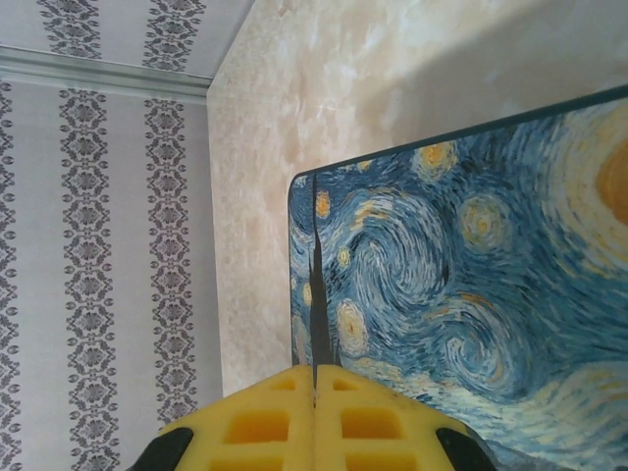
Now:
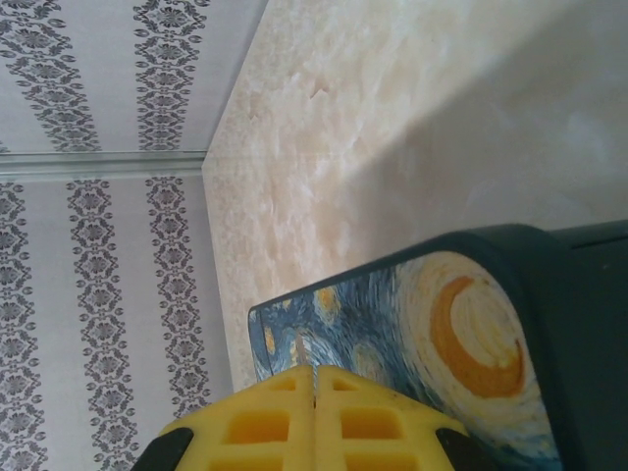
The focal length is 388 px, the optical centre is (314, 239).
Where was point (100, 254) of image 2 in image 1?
[90, 170]
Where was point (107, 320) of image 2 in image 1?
[92, 240]
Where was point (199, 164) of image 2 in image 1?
[204, 90]
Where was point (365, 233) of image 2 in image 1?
[423, 92]
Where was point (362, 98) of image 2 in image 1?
out of view
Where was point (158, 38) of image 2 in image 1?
out of view
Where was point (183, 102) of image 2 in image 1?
[199, 9]
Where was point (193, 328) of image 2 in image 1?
[182, 260]
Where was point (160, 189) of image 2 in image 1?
[159, 113]
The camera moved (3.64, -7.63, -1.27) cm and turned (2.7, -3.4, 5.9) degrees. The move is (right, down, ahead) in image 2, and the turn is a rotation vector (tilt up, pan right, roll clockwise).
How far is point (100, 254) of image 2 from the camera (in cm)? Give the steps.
Same point in image 1: (90, 170)
Lens distortion: small
Corrected for the turn = (90, 170) rotated by (-2.7, 3.4, -5.9) degrees = (116, 212)
Parallax in y = 212 - 254 = -42 px
Pixels from centre = 212 - 239 = -27 px
Depth = (focal length · move down - pixels from centre · move ahead) / parallax = (388 · (-7.63) - (-27) · (-1.27)) / (-42) = (-2960.44 - 34.29) / (-42) = -2994.73 / (-42) = 71.3 cm
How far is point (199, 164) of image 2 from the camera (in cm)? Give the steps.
Same point in image 1: (204, 90)
Lens distortion: small
Corrected for the turn = (204, 90) rotated by (-2.7, 3.4, -5.9) degrees = (217, 123)
Parallax in y = 123 - 164 = -41 px
Pixels from centre = 123 - 239 = -116 px
Depth = (focal length · move down - pixels from centre · move ahead) / parallax = (388 · (-7.63) - (-116) · (-1.27)) / (-41) = (-2960.44 - 147.32) / (-41) = -3107.76 / (-41) = 75.8 cm
